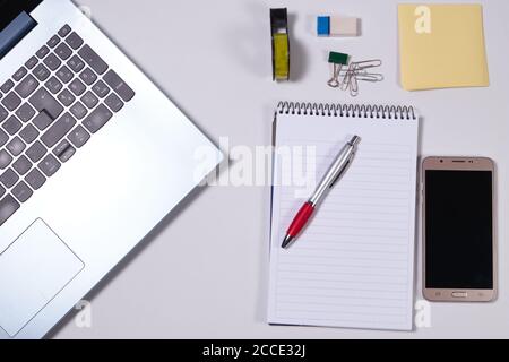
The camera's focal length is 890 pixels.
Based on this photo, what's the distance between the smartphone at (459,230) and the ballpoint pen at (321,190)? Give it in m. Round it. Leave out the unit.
0.15
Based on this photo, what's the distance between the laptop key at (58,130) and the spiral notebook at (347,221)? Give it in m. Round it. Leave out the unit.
0.30
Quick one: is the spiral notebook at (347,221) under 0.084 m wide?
no
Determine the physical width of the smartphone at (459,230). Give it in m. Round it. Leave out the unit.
0.07
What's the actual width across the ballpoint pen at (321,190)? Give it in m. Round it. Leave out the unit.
0.01
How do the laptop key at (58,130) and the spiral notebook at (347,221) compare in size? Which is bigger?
spiral notebook
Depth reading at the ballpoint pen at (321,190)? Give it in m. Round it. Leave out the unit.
0.89
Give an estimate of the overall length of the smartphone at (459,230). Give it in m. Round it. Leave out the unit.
0.15
